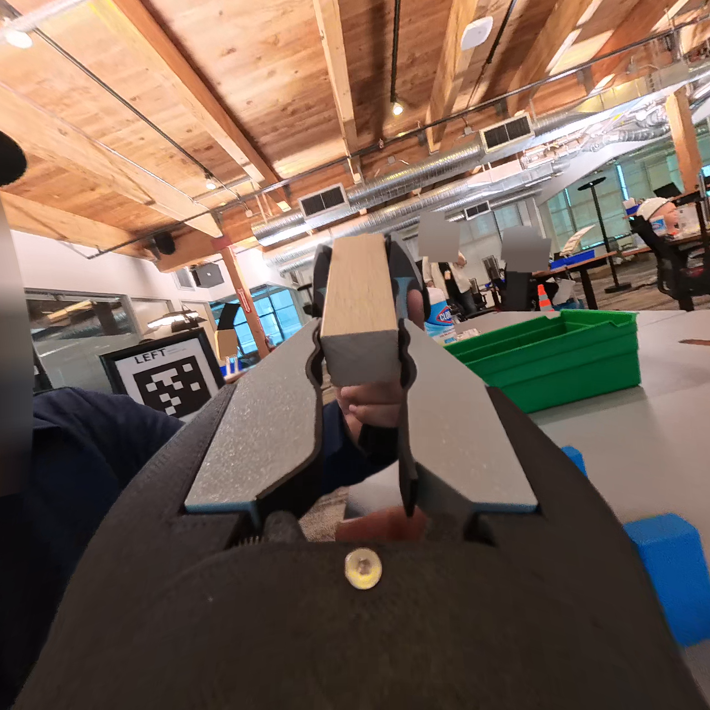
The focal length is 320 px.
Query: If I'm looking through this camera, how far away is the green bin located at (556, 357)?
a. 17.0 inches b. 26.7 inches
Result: a
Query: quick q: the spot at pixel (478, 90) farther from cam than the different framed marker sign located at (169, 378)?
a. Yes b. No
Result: a
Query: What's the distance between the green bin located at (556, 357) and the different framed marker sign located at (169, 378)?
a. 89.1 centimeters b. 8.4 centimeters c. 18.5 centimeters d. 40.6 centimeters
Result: a
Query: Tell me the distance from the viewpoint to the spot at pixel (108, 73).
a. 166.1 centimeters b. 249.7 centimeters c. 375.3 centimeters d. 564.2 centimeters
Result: b
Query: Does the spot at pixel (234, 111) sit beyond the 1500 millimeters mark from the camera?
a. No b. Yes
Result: b
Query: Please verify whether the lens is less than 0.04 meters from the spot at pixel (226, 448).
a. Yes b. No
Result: b
